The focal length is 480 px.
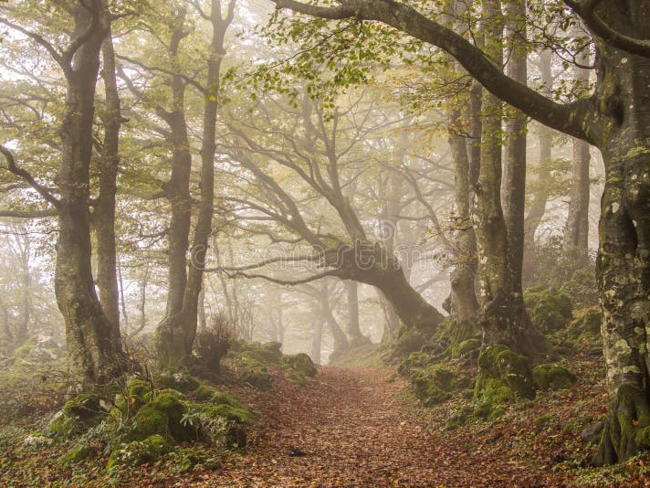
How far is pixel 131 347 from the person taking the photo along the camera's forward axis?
1135 cm

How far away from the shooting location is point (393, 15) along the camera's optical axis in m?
6.21

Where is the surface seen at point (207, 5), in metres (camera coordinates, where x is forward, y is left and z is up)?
(18.75, 4.62, 9.36)

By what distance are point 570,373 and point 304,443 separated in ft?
15.2

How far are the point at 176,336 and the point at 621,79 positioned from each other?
36.1 feet

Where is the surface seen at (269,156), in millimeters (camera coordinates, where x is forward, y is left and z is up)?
(18560, 2153, 3401)

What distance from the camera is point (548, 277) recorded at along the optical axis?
15956 millimetres

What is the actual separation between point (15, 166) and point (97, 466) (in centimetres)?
596

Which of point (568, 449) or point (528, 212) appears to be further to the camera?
point (528, 212)

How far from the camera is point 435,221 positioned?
17.1 meters

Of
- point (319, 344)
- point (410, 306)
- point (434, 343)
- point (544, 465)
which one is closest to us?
point (544, 465)

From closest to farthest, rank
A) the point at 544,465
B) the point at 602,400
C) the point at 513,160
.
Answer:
the point at 544,465, the point at 602,400, the point at 513,160

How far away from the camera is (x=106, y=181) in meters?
11.7

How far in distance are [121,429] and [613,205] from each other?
7.02 metres

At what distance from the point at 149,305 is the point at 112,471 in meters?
41.2

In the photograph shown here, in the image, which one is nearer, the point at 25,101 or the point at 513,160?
the point at 513,160

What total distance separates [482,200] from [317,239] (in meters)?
9.68

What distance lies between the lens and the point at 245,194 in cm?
2269

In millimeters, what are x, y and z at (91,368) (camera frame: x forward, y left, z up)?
(9527, 4659, -2489)

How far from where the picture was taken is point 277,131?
17979 millimetres

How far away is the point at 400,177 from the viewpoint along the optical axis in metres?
25.4

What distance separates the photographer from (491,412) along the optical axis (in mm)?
7832
